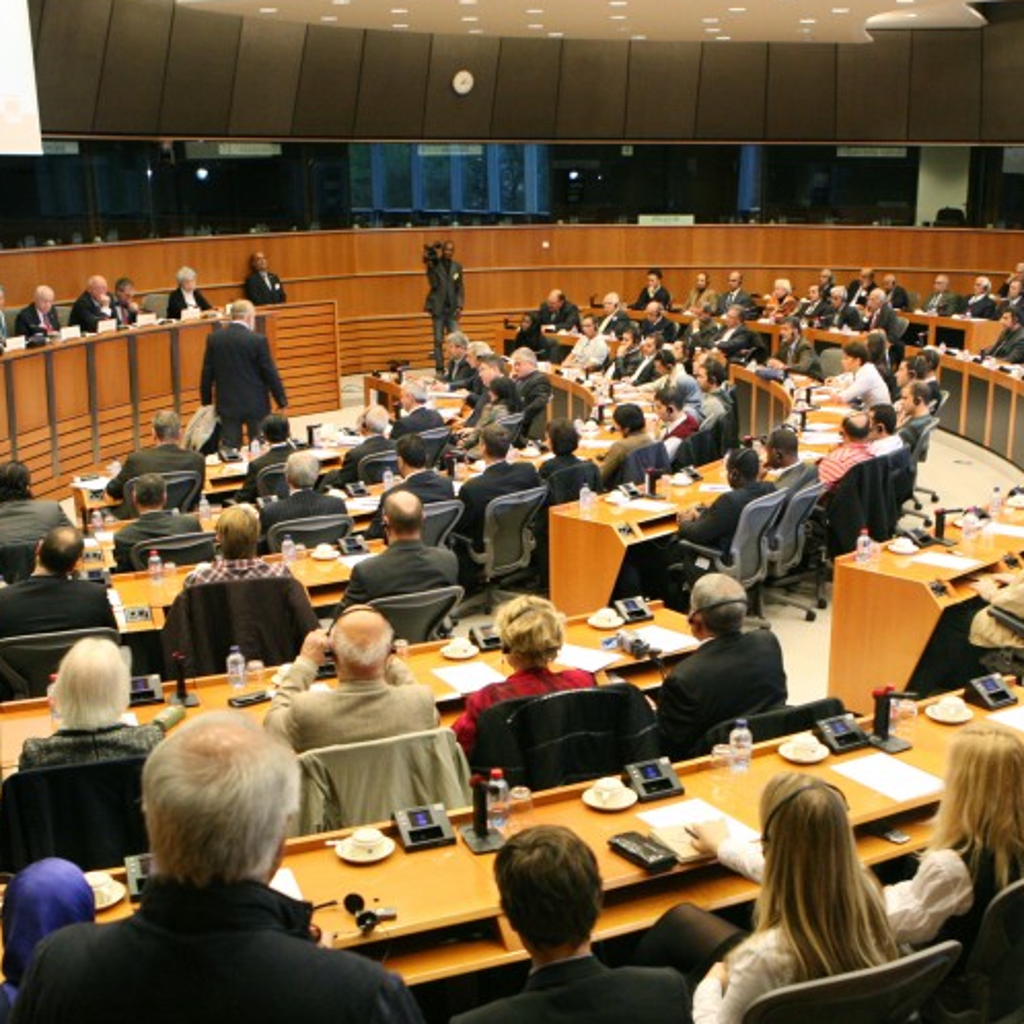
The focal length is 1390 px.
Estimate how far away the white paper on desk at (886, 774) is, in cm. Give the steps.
Edge pixels: (848, 758), (933, 797)
Physical size: about 30.0 cm
Size in pixels = sqrt((933 - 848)^2 + (797 - 758)^2) = 94 px
Distance from the camera = focal length * physical size / size in pixels = 1390 * 30.0 / 94 = 443.6 cm
